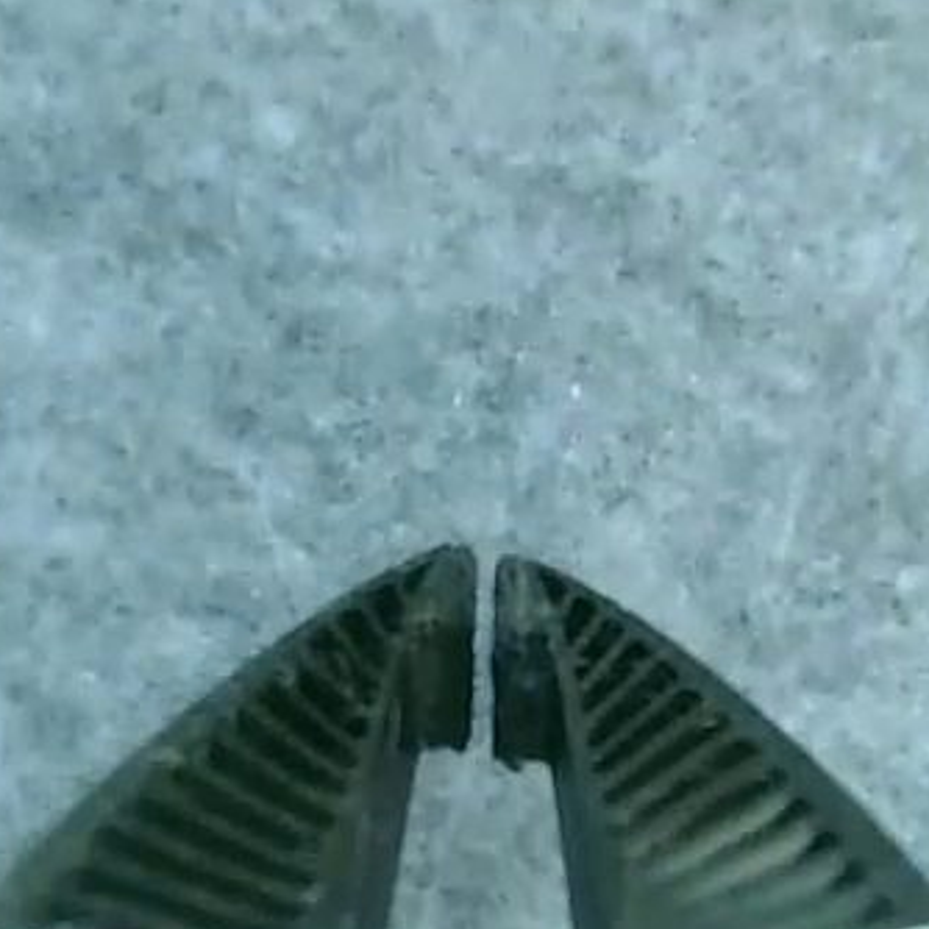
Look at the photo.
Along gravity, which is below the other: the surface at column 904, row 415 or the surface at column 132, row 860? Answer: the surface at column 904, row 415
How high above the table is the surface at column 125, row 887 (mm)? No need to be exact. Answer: 52 mm
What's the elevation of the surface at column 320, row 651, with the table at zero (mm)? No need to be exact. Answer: 26 mm
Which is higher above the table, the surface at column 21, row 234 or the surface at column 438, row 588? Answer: the surface at column 438, row 588
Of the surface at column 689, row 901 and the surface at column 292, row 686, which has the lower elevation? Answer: the surface at column 292, row 686
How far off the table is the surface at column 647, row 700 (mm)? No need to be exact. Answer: 31 mm
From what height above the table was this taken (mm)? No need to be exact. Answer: 137 mm
